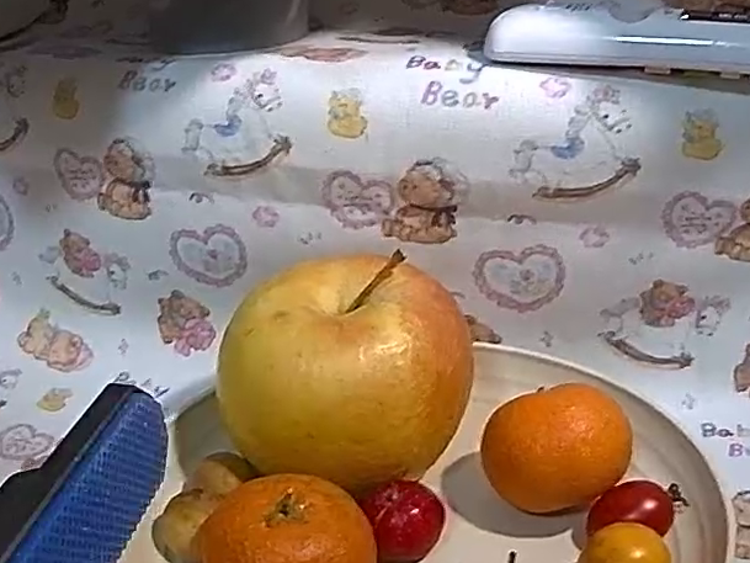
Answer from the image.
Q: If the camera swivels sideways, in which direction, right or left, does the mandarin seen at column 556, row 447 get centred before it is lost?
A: Right.
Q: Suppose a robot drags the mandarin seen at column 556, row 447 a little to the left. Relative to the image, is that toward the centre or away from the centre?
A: Toward the centre.
